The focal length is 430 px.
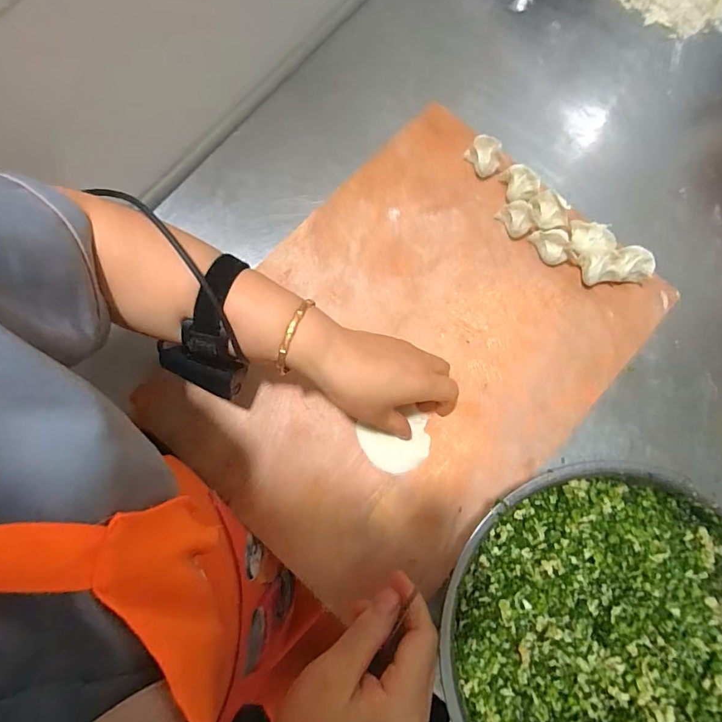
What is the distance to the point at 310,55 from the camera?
54.4 cm

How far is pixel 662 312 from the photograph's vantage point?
45.4 centimetres

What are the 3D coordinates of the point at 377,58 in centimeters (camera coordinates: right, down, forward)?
(2.2, -37.5, 55.1)

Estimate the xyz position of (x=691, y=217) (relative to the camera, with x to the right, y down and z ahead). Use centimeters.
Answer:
(38.7, -16.7, 49.6)

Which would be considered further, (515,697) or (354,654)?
(515,697)

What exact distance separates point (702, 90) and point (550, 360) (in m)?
0.41

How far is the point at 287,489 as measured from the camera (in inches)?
16.96

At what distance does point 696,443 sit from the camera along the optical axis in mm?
445

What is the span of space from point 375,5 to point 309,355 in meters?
0.51

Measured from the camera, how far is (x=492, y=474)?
424 mm

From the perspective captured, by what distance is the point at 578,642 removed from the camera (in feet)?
1.14

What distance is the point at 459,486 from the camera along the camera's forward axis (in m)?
0.42

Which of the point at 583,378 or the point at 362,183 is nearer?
the point at 583,378

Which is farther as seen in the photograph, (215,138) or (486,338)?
(215,138)

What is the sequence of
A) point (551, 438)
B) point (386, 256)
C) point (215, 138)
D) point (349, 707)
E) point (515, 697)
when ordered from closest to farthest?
point (349, 707) < point (515, 697) < point (551, 438) < point (386, 256) < point (215, 138)

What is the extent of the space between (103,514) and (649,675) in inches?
17.80

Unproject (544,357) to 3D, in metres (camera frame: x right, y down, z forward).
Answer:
(0.194, -0.003, 0.449)

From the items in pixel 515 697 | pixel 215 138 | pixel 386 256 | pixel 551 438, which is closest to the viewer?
pixel 515 697

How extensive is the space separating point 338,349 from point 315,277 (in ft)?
0.50

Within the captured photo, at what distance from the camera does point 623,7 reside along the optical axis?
1.806ft

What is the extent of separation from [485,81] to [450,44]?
0.241 feet

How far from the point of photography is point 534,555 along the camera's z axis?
0.36m

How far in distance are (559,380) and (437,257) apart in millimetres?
184
